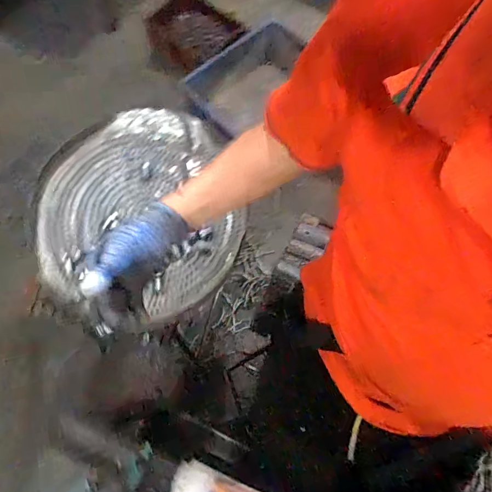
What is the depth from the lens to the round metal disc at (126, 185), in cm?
68.9
